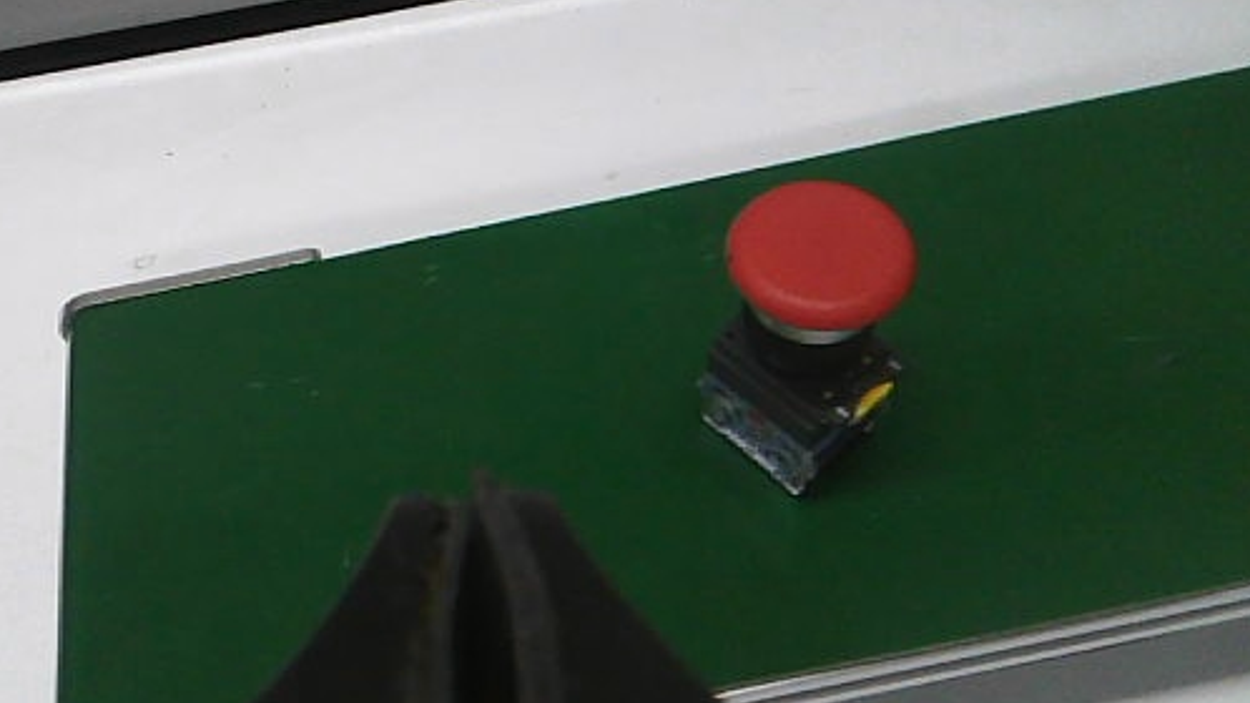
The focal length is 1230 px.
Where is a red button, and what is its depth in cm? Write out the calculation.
Location: (819, 249)
Endpoints: (729, 256), (914, 256)
Size in the image = 914 - 729 = 185 px
Real size: about 3.6 cm
Distance = focal length * real size / size in the image = 1230 * 3.6 / 185 = 23.9 cm
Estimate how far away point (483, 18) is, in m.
0.529
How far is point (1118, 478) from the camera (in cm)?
30.2
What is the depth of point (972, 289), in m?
0.338
